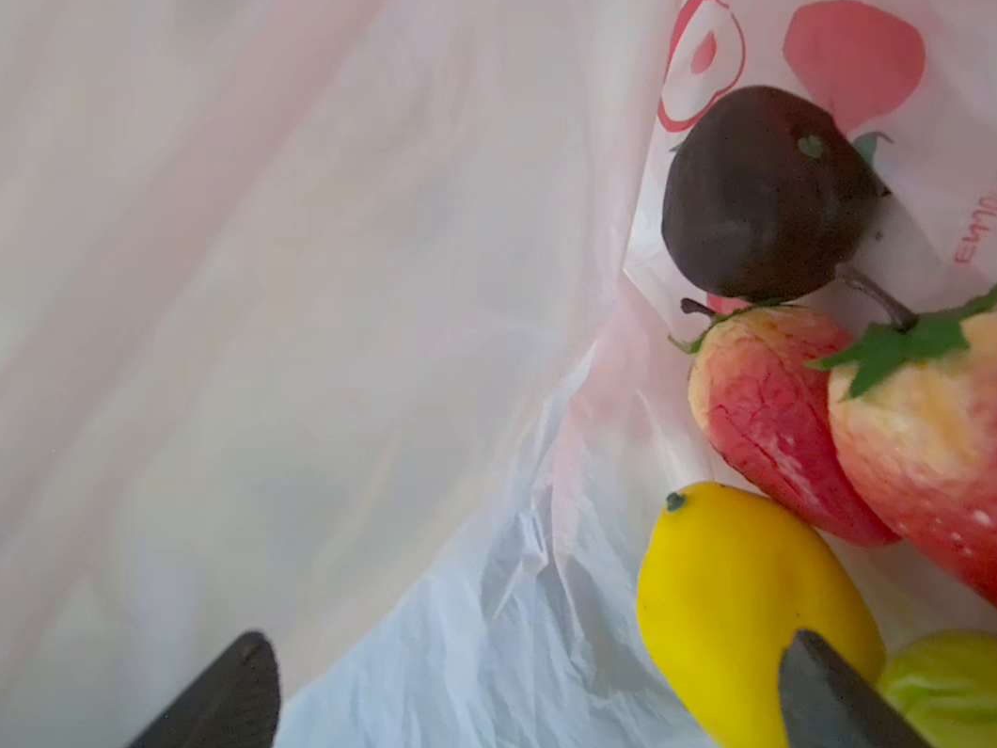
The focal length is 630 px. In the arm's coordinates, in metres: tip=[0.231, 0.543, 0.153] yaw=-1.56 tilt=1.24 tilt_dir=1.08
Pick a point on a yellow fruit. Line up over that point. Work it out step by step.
Yellow fruit: at (743, 596)
Going straight down, the gripper lands at: (982, 557)
Error right in the picture: about -0.051 m
Error up in the picture: about -0.024 m
Picture right, in the arm's axes = (cos(yaw), sin(yaw)) = (cos(-1.56), sin(-1.56)) = (0.011, -1.000)
Picture up, in the arm's axes = (-sin(yaw), cos(yaw)) = (1.000, 0.011)
Move = error right * picture right + error up * picture up = -0.051 * (0.011, -1.000) + (-0.024) * (1.000, 0.011) = (-0.025, 0.051) m
New position = tip + move = (0.231, 0.543) + (-0.025, 0.051) = (0.206, 0.594) m
Distance to move = sqrt((-0.025)^2 + 0.051^2) = 0.057 m
Lined up before moving (within 0.02 m)? 0.057 >= 0.02, so no
